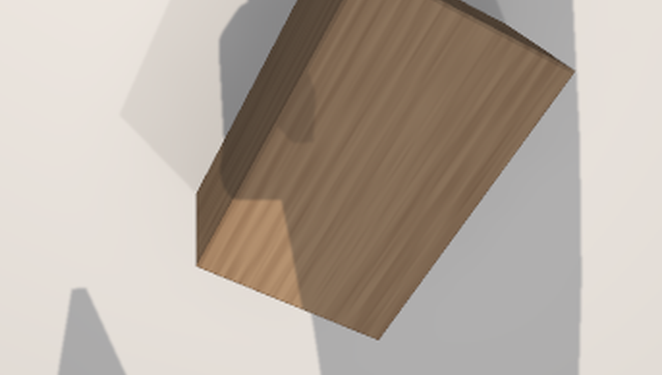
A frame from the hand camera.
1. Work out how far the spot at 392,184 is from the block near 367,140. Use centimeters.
1.2 centimetres.
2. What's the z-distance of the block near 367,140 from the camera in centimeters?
16.4 centimetres.
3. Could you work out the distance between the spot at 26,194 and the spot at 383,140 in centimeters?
9.9 centimetres.
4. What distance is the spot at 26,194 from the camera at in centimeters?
19.8 centimetres.
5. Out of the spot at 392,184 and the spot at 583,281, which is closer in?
The spot at 392,184.
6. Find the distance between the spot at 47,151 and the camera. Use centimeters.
19.4 centimetres.
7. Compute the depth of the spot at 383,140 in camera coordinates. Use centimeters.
16.5 centimetres.
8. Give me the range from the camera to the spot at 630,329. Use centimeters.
24.9 centimetres.
